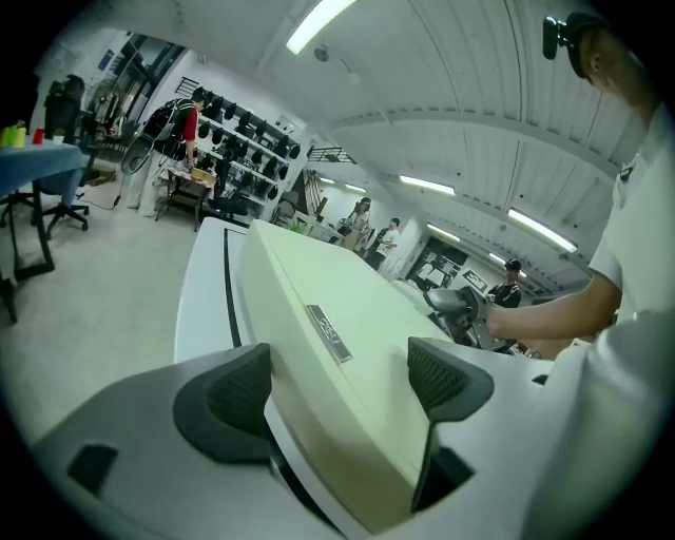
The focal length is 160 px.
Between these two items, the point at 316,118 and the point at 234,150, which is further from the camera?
the point at 316,118

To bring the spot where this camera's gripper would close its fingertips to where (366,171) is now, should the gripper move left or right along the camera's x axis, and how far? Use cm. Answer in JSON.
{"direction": "right", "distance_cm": 72.7}

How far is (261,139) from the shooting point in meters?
2.041

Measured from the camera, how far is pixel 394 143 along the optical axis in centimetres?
262.8

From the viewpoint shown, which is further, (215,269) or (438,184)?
(438,184)

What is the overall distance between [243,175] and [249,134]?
675mm

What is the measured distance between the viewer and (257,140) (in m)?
2.014

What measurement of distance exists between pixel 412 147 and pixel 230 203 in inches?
127.10

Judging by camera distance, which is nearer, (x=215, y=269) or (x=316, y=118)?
(x=215, y=269)

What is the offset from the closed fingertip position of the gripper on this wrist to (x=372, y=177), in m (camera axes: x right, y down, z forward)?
(0.940, -2.586, 4.113)

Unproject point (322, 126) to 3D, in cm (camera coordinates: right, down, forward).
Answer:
(-38.3, -300.5, 278.0)

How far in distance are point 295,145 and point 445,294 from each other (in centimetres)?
319.3

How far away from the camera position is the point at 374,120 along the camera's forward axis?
207.0 centimetres

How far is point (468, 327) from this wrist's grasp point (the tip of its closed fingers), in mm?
217

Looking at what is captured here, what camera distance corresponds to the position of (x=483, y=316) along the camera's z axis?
200mm

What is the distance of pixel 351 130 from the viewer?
2868 millimetres

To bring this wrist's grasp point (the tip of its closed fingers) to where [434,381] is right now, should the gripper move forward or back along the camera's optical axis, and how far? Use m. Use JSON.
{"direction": "back", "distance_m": 0.060}

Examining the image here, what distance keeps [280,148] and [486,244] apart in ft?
18.645

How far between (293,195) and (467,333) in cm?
400.1

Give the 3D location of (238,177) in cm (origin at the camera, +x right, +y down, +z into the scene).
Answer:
(-166.5, -144.4, 217.6)

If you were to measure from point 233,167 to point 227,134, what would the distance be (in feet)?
1.738

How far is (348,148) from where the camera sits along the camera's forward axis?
11.170 ft

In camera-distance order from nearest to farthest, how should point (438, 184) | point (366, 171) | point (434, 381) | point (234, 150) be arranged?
1. point (434, 381)
2. point (234, 150)
3. point (438, 184)
4. point (366, 171)

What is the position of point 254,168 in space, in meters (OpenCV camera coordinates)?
(-1.407, -1.604, 2.211)

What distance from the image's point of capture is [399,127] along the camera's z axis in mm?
2095

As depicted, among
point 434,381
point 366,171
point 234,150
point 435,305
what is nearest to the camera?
point 434,381

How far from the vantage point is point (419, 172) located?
10.176 feet
